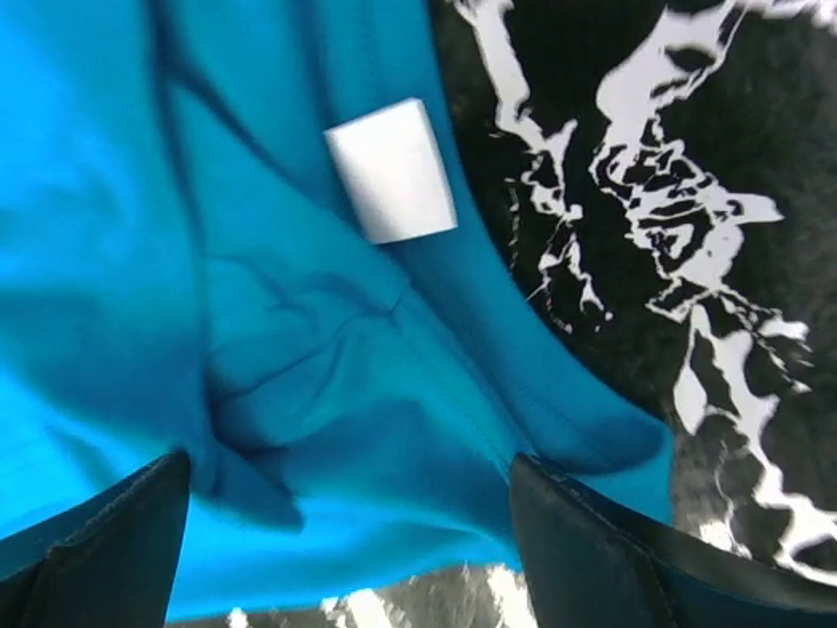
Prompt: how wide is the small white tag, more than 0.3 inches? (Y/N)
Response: Y

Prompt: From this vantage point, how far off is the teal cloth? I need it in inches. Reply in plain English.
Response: The depth is 6 inches.

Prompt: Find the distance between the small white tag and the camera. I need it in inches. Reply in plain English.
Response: About 5 inches from the camera.

